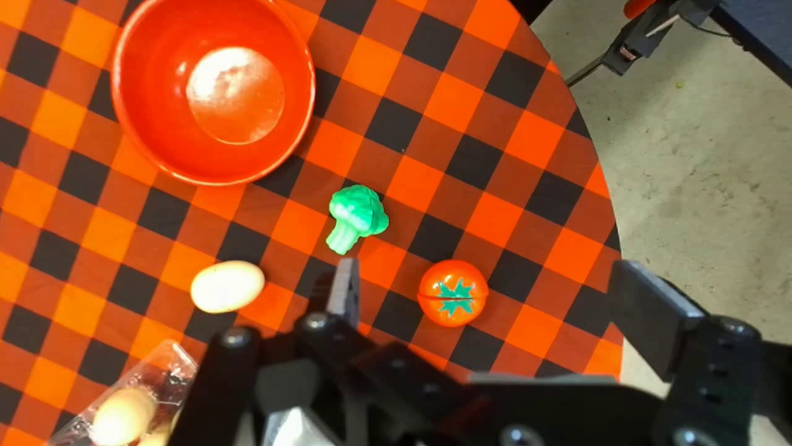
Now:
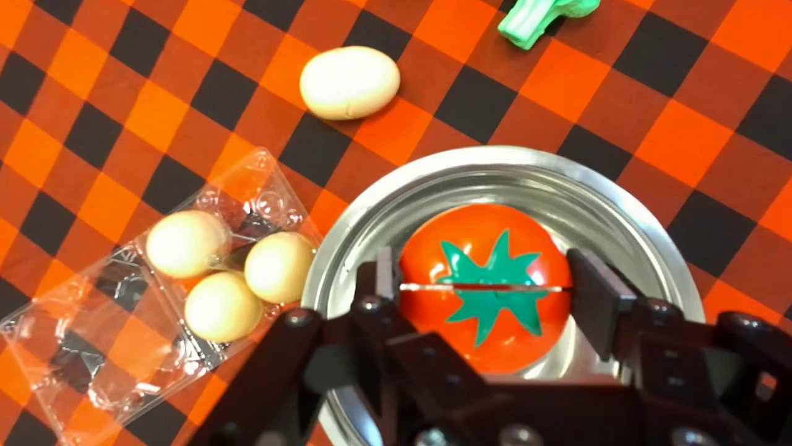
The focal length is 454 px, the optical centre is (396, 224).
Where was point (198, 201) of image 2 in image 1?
[126, 384]
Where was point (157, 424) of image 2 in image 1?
out of view
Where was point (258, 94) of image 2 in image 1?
[160, 287]
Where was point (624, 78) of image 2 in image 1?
[416, 257]
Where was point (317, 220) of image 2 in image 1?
hidden
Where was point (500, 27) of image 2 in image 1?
[326, 242]
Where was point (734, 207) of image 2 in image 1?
[490, 333]
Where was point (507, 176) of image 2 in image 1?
hidden
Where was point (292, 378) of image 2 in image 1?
on the gripper
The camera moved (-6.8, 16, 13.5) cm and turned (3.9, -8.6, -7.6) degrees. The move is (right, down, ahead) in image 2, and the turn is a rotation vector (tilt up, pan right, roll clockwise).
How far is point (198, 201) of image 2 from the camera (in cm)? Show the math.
Match in image 1: (126, 384)
Lens distortion: small
Corrected for the turn = (126, 384) rotated by (-3.9, 8.6, 7.6) degrees = (187, 375)
Shift in y = 375 - 201 = 174 px
Pixels from centre = 375 - 224 = 151 px
Depth = (focal length × move down - pixels from centre × move ahead) / shift = (454 × 16 - 151 × 13.5) / 174 = (7264 - 2038.5) / 174 = 5225.5 / 174 = 30.0 cm
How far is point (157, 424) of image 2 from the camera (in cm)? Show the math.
Match in image 1: out of view, so can't triangulate
Estimated depth ≈ 34.8 cm
